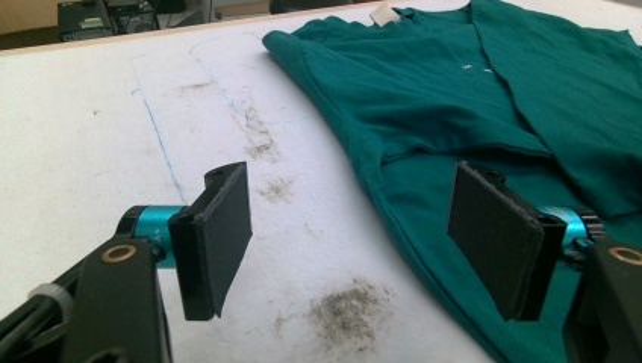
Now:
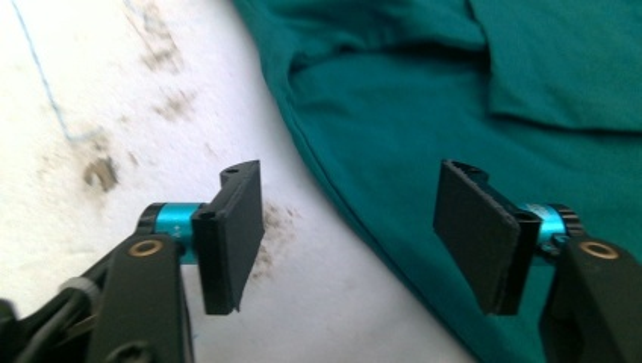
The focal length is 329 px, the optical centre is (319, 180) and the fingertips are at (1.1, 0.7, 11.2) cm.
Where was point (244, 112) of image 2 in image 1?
[335, 199]
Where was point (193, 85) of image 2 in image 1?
[289, 173]
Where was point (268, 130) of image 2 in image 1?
[359, 216]
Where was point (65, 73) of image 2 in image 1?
[185, 157]
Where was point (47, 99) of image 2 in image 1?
[171, 177]
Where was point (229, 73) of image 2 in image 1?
[319, 165]
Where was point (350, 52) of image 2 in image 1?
[422, 153]
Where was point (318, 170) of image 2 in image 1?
[413, 252]
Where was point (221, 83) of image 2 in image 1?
[313, 173]
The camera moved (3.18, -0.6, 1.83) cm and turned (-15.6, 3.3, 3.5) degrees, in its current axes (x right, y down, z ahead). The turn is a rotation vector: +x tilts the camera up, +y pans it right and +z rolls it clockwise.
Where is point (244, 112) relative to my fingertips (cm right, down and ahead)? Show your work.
In image 1: (335, 199)
Lens distortion: small
With the camera's turn undone = (335, 199) rotated by (15.6, -3.3, -3.5) degrees = (314, 108)
Disparity in x = 314 - 244 = 70 px
Pixels from centre = 314 - 319 = -5 px
Depth = (focal length * move right - pixels from centre * move ahead) / disparity = (329 * 3.18 - (-5) * 1.83) / 70 = (1046.22 - (-9.15)) / 70 = 1055.37 / 70 = 15.1 cm
Right of the camera = (x - centre x) * depth / focal length = (244 - 319) * 15.1 / 329 = -3.4 cm
Down from the camera = (y - centre y) * depth / focal length = (112 - 180) * 15.1 / 329 = -3.1 cm
From the fingertips = (right, down, depth) - fingertips = (-3.4, -3.1, 15.1) - (1.1, 0.7, 11.2) = (-4.5, -3.8, 3.9) cm
Would closing now pinch that exact spot? no
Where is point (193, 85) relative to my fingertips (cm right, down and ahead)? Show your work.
In image 1: (289, 173)
Lens distortion: small
With the camera's turn undone = (289, 173) rotated by (15.6, -3.3, -3.5) degrees = (265, 83)
Disparity in x = 265 - 193 = 72 px
Pixels from centre = 265 - 319 = -54 px
Depth = (focal length * move right - pixels from centre * move ahead) / disparity = (329 * 3.18 - (-54) * 1.83) / 72 = (1046.22 - (-98.82)) / 72 = 1145.04 / 72 = 15.9 cm
Right of the camera = (x - centre x) * depth / focal length = (193 - 319) * 15.9 / 329 = -6.1 cm
Down from the camera = (y - centre y) * depth / focal length = (85 - 180) * 15.9 / 329 = -4.6 cm
From the fingertips = (right, down, depth) - fingertips = (-6.1, -4.6, 15.9) - (1.1, 0.7, 11.2) = (-7.2, -5.3, 4.7) cm
Would closing now pinch that exact spot? no
